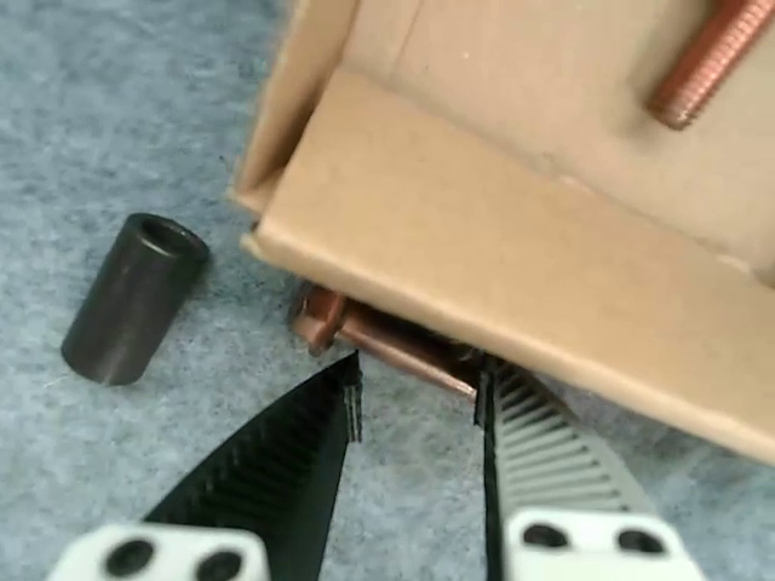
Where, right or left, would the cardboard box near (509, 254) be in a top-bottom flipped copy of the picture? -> right
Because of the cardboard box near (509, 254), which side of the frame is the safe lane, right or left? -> left
